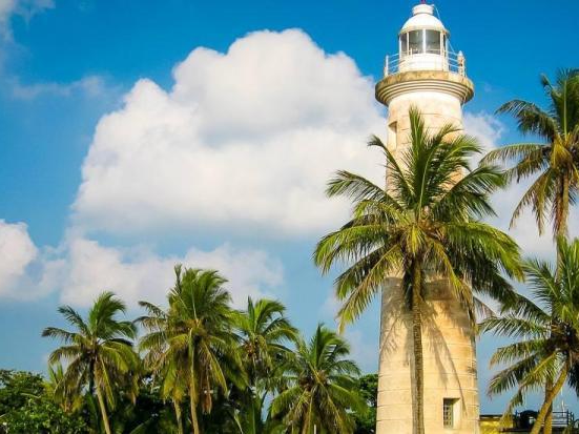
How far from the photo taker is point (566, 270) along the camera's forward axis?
32.0m

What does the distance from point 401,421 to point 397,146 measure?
9.78 metres

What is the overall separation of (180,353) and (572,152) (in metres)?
20.5

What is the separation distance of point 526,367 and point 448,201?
20.3 feet

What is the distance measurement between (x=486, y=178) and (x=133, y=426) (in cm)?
3408

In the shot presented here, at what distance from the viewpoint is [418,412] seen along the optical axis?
30143 mm

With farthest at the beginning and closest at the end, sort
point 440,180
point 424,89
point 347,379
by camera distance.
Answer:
point 347,379 → point 424,89 → point 440,180

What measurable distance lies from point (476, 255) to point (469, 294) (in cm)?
140

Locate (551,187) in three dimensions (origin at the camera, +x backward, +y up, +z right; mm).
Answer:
(-34551, 1010, 8980)

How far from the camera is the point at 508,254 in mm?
29597

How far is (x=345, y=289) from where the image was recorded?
31.8m

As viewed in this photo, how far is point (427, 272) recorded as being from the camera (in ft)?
112

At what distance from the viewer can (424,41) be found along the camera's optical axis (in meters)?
37.4

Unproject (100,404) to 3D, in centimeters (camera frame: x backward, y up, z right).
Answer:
(-5262, -972, -983)

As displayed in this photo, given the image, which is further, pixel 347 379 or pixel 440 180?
pixel 347 379

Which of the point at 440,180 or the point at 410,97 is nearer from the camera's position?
the point at 440,180

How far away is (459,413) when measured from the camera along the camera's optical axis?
33.7 meters

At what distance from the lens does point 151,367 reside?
47738mm

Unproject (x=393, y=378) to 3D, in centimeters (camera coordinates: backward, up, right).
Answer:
(-3424, -549, 353)

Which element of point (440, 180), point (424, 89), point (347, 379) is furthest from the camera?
point (347, 379)

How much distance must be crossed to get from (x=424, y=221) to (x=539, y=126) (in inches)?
278

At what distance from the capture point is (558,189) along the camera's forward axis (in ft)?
113

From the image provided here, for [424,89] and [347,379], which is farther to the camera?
[347,379]
